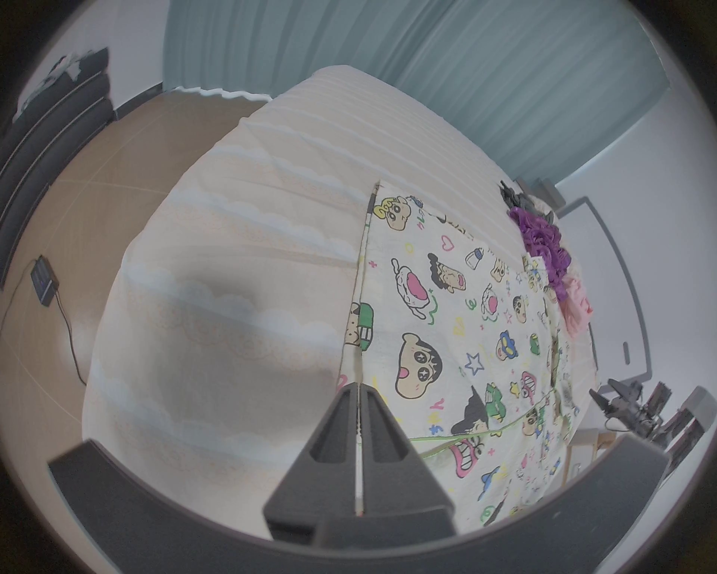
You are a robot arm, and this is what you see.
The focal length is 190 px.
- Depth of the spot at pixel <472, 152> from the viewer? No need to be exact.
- 0.66 m
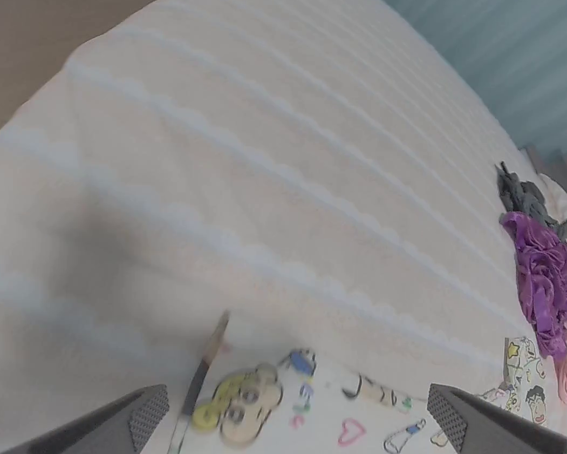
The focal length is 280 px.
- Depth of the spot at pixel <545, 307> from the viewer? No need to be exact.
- 0.39 m
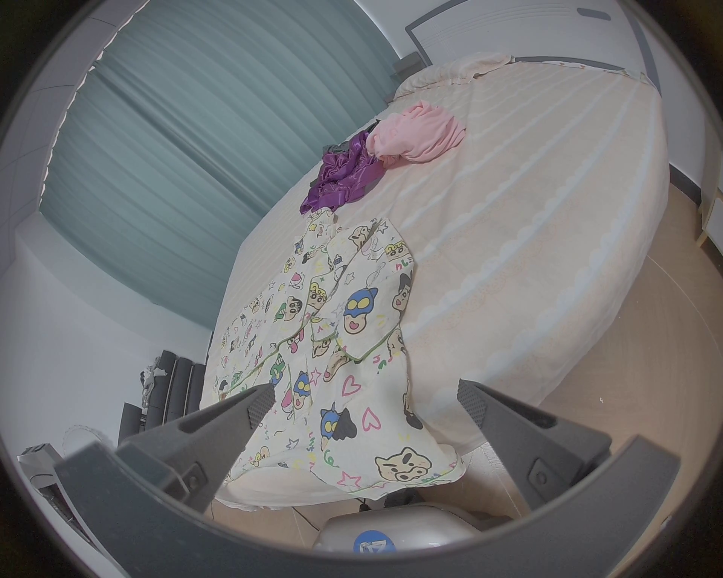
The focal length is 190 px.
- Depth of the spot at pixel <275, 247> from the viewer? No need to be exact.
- 0.66 m
